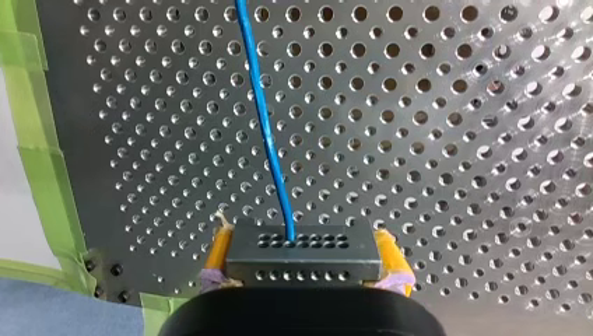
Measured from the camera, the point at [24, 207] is 38.4 centimeters away.
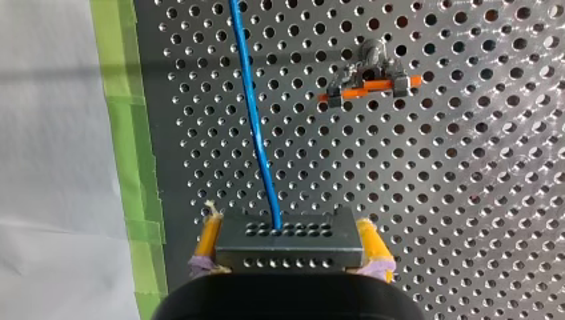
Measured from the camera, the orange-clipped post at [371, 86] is 15.8 centimeters away.
